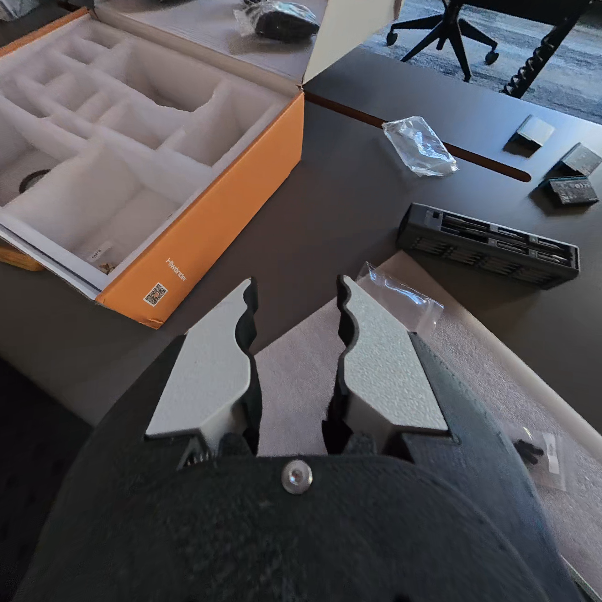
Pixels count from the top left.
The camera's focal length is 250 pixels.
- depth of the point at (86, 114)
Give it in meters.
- approx. 0.278 m
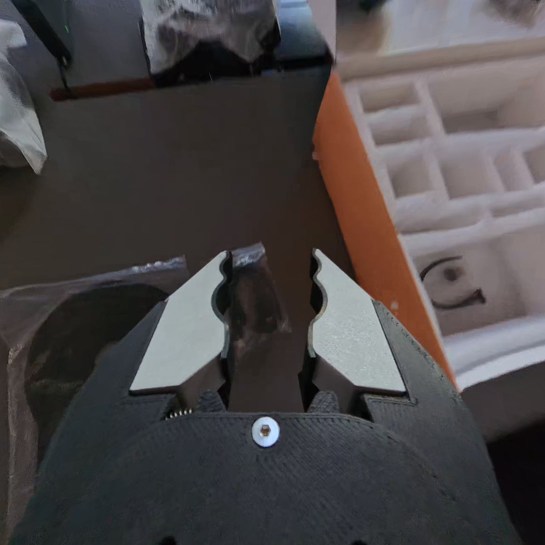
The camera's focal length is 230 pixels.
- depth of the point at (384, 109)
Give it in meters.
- approx. 0.218 m
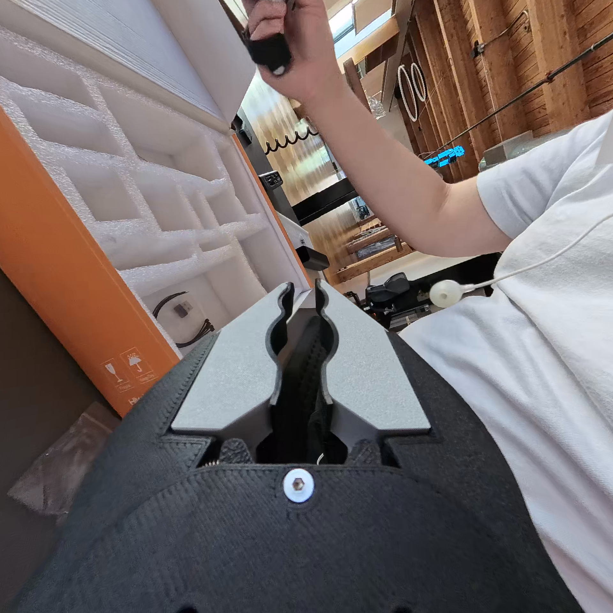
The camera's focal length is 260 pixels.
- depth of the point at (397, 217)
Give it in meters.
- approx. 0.442 m
